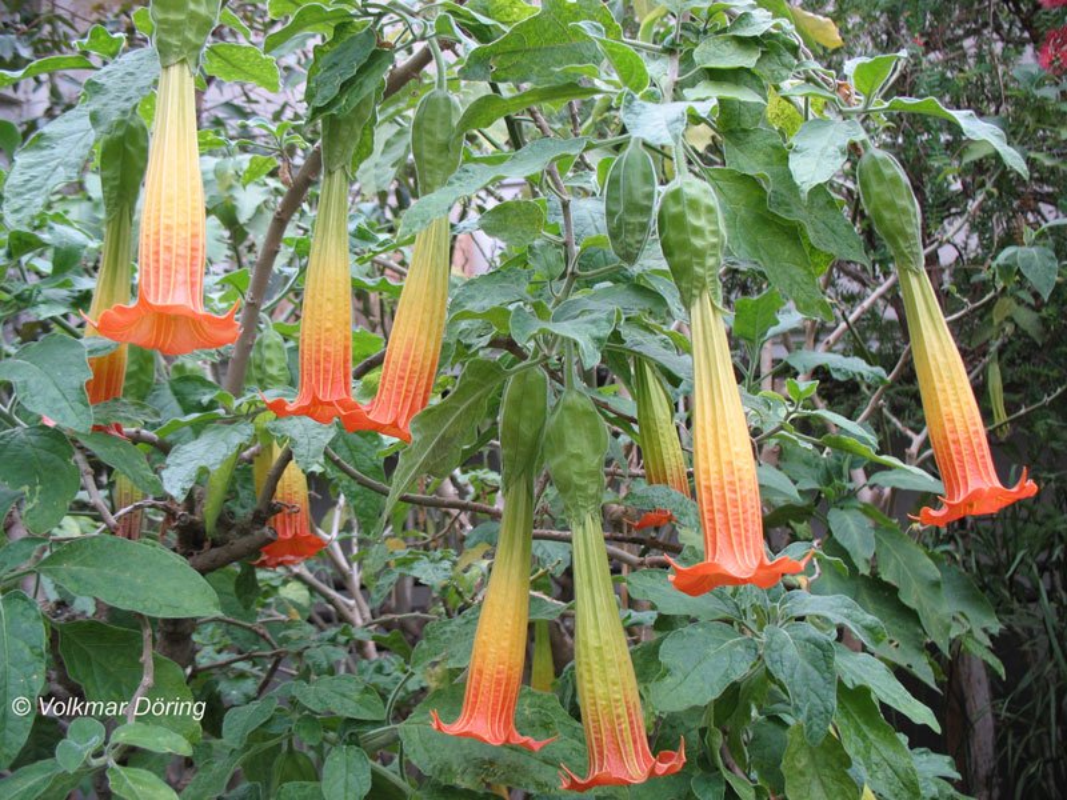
object length the ruffled petal tip at pixel (167, 327) (cm) = 7
true length of the green leaf at pixel (486, 178) (cm) = 9
more remote of the green leaf at pixel (486, 178) and the large green leaf at pixel (131, 576) = large green leaf
the ribbed flower tube at pixel (506, 578) longest visible dimension (cm) = 17
estimated depth of the ribbed flower tube at pixel (506, 578) (cm) = 68
the yellow-orange flower tube at pixel (724, 470) overall length (cm) = 12
3D distance between the green leaf at pixel (486, 178) and the yellow-orange flower tube at pixel (724, 470) (cm) = 16
